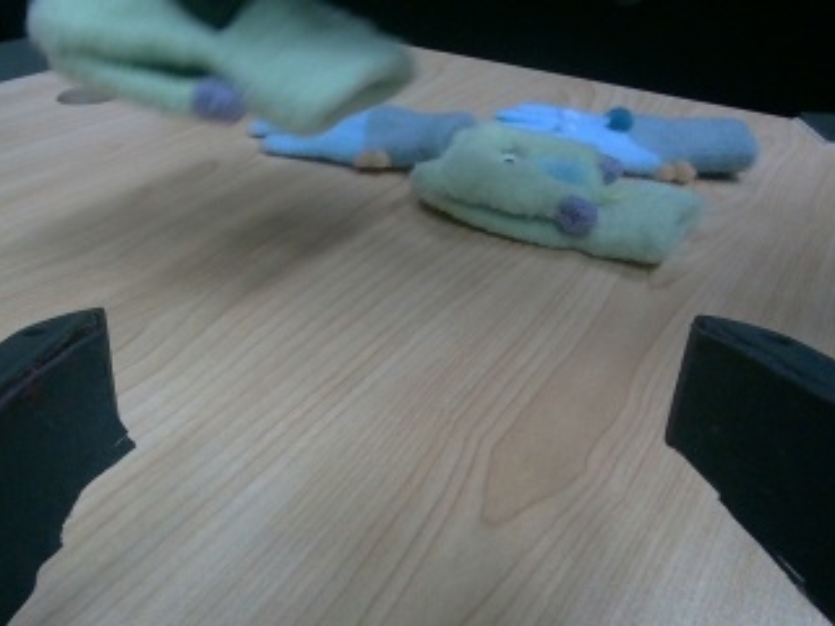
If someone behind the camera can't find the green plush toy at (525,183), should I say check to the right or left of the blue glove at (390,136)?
right

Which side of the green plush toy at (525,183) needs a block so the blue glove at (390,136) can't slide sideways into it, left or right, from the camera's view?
left

